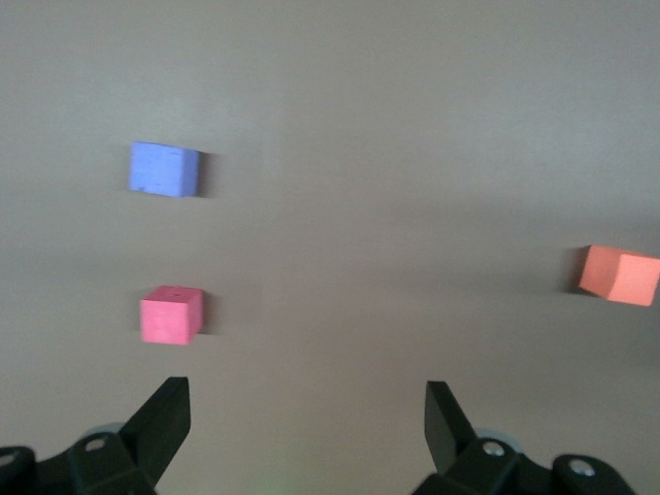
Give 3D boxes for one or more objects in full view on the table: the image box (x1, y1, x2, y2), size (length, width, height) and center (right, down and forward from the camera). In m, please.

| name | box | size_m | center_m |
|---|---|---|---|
| blue cube | [130, 141, 200, 197] | [0.069, 0.058, 0.059] | [-0.205, -0.099, 0.509] |
| pink cube | [140, 286, 203, 345] | [0.069, 0.067, 0.057] | [-0.212, 0.089, 0.550] |

